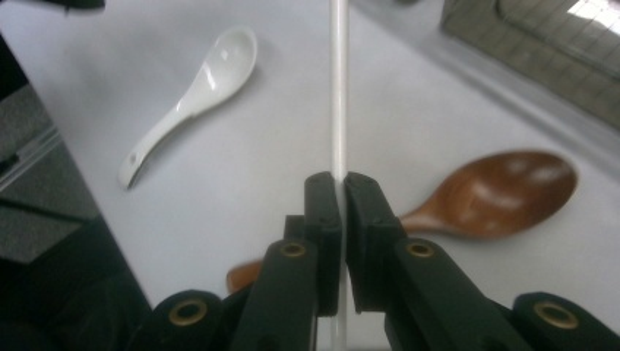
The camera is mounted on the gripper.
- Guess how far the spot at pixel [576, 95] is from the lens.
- 16.9 centimeters, roughly.
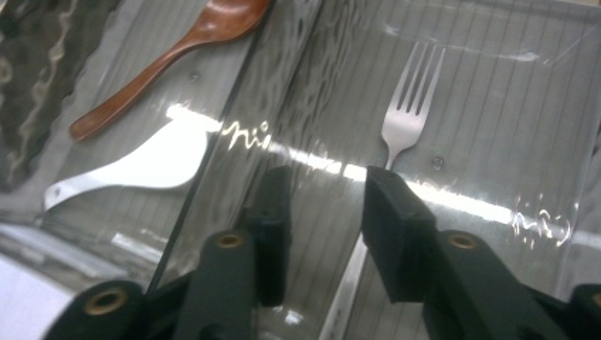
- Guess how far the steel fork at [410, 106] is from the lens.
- 19.0 centimeters, roughly.
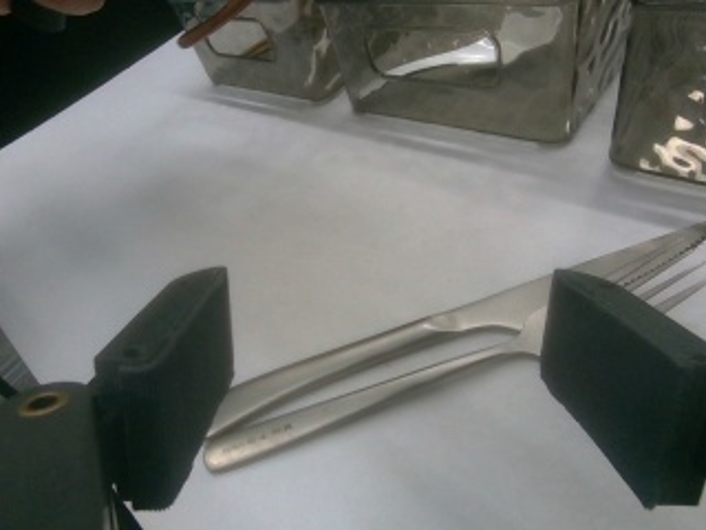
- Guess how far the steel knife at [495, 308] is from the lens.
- 19.9 centimeters, roughly.
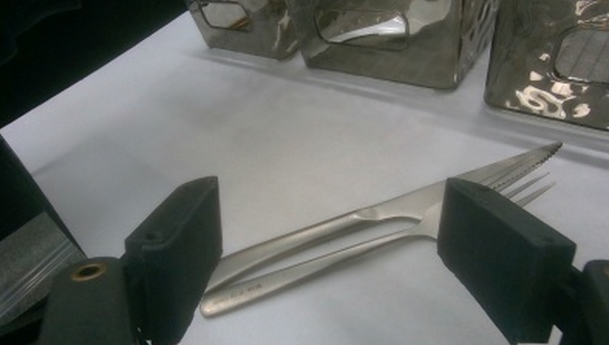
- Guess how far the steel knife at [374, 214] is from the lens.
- 19.9 centimeters, roughly.
